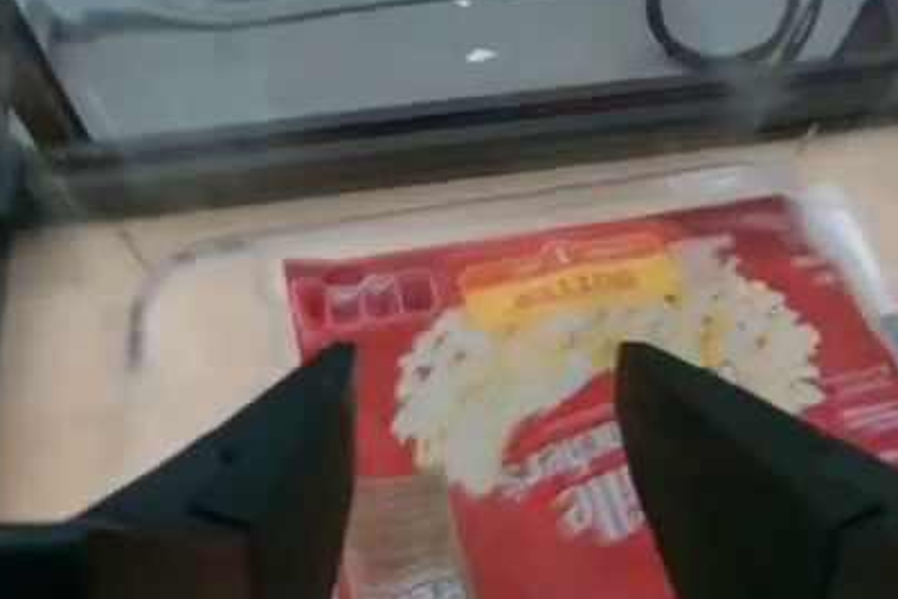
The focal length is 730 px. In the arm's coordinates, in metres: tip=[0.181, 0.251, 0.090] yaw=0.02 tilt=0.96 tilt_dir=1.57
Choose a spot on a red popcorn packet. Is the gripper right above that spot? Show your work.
Red popcorn packet: at (498, 537)
Spot straight below the gripper: (453, 512)
Gap right in the image ≈ 0.010 m
Gap up in the image ≈ -0.006 m
Image right, in the arm's axes = (cos(yaw), sin(yaw)) = (cos(0.02), sin(0.02)) = (1.000, 0.020)
Image up, in the arm's axes = (-sin(yaw), cos(yaw)) = (-0.020, 1.000)
Move = gap right × image right + gap up × image up = 0.010 × (1.000, 0.020) + (-0.006) × (-0.020, 1.000) = (0.010, -0.006) m
Goal = tip + move = (0.181, 0.251) + (0.010, -0.006) = (0.191, 0.245) m
Length of the move = √(0.010² + (-0.006)²) = 0.012 m
Lined up (within 0.02 m)? 0.012 < 0.02, so yes
